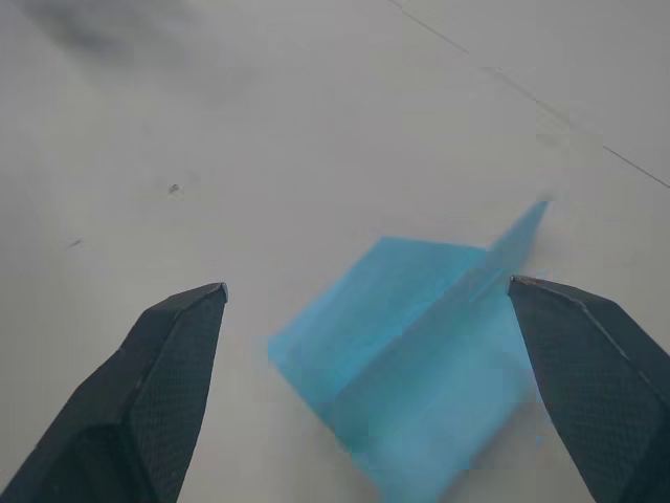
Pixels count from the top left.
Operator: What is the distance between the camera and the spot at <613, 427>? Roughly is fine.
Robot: 7 centimeters.
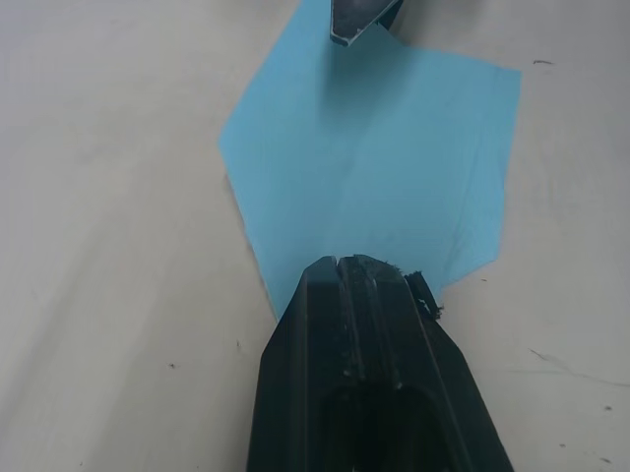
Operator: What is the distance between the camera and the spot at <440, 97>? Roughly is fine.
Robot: 12 centimeters.
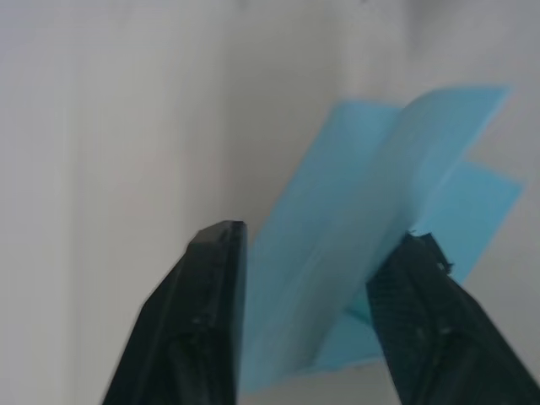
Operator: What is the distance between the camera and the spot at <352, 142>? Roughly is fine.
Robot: 13 centimeters.
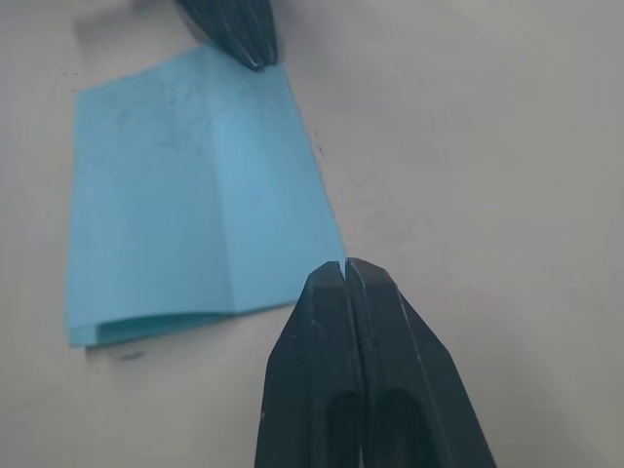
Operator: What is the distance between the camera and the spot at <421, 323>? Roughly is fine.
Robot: 7 centimeters.
